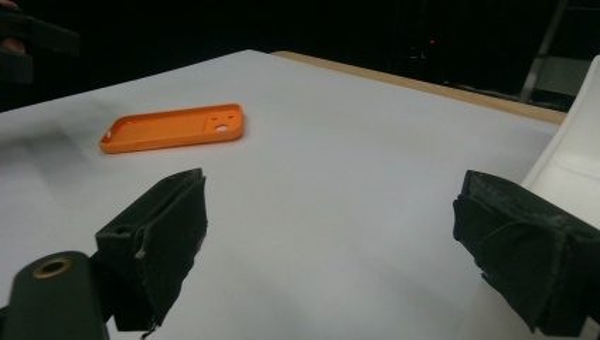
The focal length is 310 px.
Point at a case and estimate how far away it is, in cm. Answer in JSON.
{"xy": [173, 128], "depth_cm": 36.6}
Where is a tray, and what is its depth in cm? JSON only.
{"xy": [576, 142], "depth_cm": 26.4}
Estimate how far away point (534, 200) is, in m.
0.069
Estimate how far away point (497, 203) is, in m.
0.074
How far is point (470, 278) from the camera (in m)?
0.188
